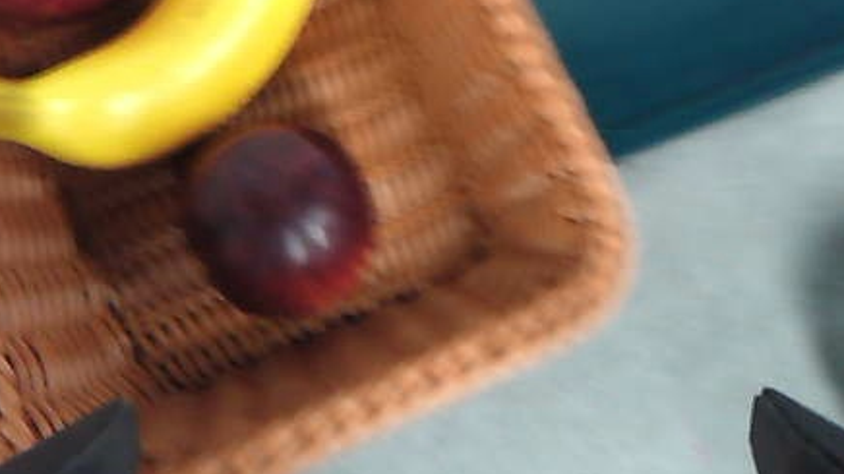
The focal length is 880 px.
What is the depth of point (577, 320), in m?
0.266
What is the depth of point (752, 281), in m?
0.342
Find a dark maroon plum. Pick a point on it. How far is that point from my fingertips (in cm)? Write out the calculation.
Where the fingertips would meet: pixel (455, 419), depth ~ 12.3 cm
Dark maroon plum: pixel (281, 211), depth ~ 25.0 cm
Forward = object depth - fingertip depth = 25.0 - 12.3 = 12.7 cm
Right of the fingertips ~ -4.8 cm
Down from the fingertips ~ -2.9 cm
Distance = sqrt(forward**2 + right**2 + down**2) = sqrt(12.7**2 + (-4.8)**2 + (-2.9)**2) = 13.9 cm
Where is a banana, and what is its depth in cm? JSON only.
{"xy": [138, 95], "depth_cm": 26.5}
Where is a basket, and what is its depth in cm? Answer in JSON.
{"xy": [74, 298], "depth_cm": 28.3}
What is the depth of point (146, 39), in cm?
27.3
